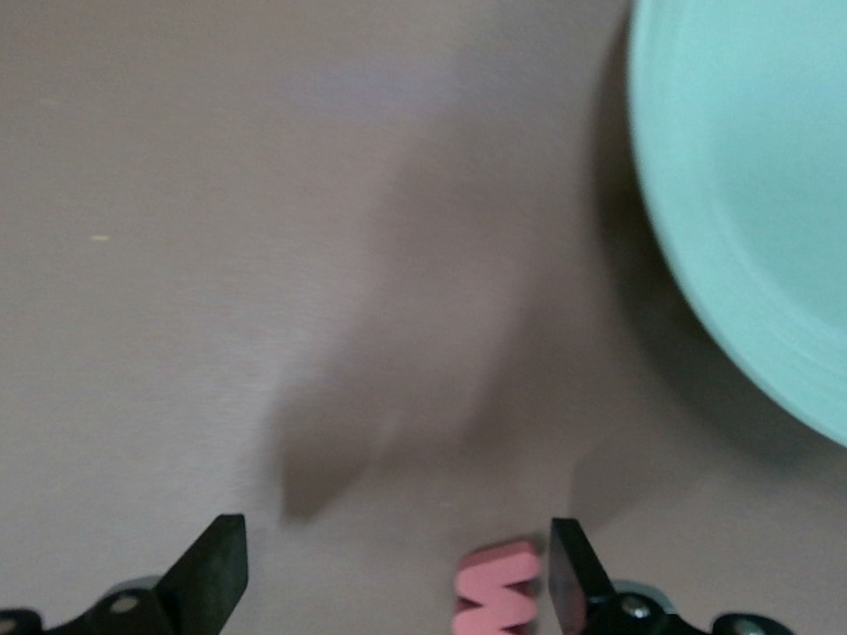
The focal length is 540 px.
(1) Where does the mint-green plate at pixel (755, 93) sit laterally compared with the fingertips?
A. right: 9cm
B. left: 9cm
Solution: A.
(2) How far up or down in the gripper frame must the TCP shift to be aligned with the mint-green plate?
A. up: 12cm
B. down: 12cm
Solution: A.
